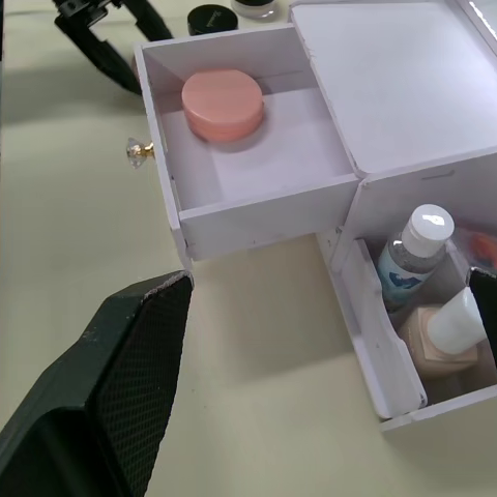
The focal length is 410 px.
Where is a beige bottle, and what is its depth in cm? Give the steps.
Location: (443, 335)
Edges: (432, 307), (459, 371)
Size in the image = √((459 − 432)² + (371 − 307)²) = 69 px
True size ≈ 3.8 cm
Distance = focal length × true size / size in the image = 410 × 3.8 / 69 = 22.6 cm
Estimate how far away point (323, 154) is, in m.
0.273
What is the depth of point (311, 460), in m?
0.254
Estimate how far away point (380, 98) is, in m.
0.245
